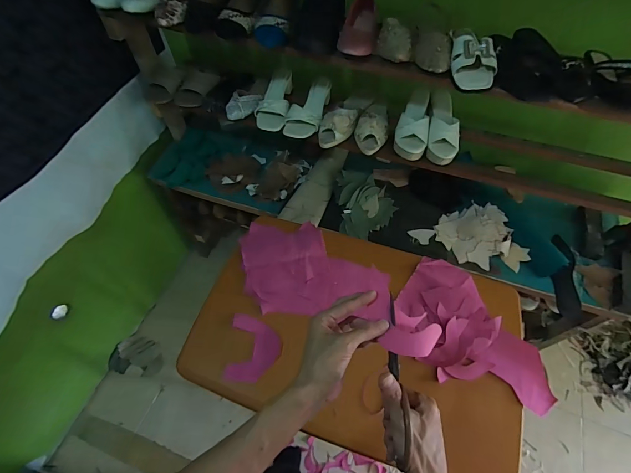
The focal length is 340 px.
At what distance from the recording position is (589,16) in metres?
0.803

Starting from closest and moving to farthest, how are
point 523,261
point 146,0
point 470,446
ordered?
point 470,446 → point 146,0 → point 523,261

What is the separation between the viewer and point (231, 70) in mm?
1025

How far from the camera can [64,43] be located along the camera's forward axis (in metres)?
0.820

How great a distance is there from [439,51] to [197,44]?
0.743 meters

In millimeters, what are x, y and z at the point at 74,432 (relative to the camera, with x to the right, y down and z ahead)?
(-924, 750, 1292)

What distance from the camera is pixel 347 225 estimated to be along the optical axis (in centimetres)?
104.1

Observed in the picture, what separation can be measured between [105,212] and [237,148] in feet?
1.601

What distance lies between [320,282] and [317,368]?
0.440m

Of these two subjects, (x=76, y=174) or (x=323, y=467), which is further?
(x=323, y=467)

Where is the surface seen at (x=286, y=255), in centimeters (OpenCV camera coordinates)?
(-7.5, 4.9, 87.3)

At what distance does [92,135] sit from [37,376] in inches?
33.89

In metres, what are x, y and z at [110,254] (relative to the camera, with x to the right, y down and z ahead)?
(-0.731, 0.064, 1.201)

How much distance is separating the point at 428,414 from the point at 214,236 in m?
1.420

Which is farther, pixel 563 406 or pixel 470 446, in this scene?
pixel 563 406

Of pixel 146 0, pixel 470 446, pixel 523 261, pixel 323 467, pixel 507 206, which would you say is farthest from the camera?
pixel 323 467

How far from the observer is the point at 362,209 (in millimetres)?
1046

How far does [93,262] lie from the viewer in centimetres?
113.8

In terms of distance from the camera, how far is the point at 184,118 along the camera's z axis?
1219 millimetres

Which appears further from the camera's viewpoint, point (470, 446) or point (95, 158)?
point (95, 158)

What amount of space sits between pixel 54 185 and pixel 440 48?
106.1cm

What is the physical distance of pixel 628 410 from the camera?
1305 mm

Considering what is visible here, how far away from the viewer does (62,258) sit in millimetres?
1019
